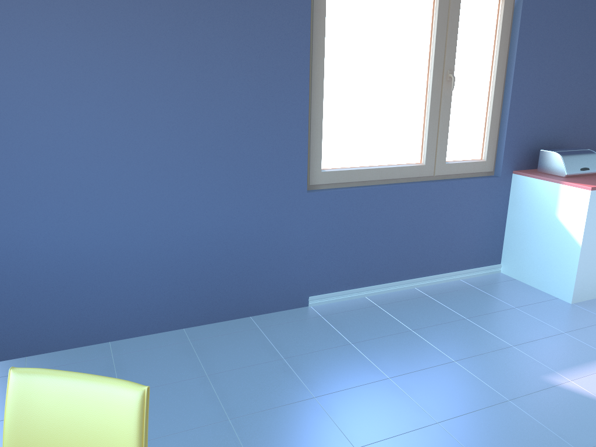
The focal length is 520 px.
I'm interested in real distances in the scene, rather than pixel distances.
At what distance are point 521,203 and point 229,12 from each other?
2310 millimetres

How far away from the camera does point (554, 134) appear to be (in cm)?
366

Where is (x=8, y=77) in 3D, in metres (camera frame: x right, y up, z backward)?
(-1.25, 0.63, -2.22)

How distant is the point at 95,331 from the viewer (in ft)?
8.73

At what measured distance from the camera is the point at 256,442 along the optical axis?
78.1 inches

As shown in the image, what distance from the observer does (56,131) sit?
2.35 m

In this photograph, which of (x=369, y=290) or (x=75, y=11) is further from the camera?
(x=369, y=290)

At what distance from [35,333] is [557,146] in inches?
139

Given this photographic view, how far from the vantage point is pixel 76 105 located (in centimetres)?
236

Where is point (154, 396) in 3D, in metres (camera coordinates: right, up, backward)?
(-0.63, -0.76, -2.25)

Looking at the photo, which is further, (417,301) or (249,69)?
(417,301)

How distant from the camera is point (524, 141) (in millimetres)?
3555

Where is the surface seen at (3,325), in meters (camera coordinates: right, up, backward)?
(-1.41, -0.49, -2.47)

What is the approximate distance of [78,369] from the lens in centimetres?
245

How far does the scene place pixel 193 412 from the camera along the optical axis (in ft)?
7.06

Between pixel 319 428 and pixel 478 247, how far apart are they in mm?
2067

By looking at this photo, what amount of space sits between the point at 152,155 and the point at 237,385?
3.86 ft

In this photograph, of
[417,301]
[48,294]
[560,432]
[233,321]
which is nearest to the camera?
[560,432]

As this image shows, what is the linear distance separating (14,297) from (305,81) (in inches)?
71.5

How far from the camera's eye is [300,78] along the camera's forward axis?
2.77 meters

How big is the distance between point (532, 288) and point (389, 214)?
1.15 m

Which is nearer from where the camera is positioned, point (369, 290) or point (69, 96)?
point (69, 96)

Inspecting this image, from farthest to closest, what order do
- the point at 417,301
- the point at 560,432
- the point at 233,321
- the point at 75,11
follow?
the point at 417,301
the point at 233,321
the point at 75,11
the point at 560,432
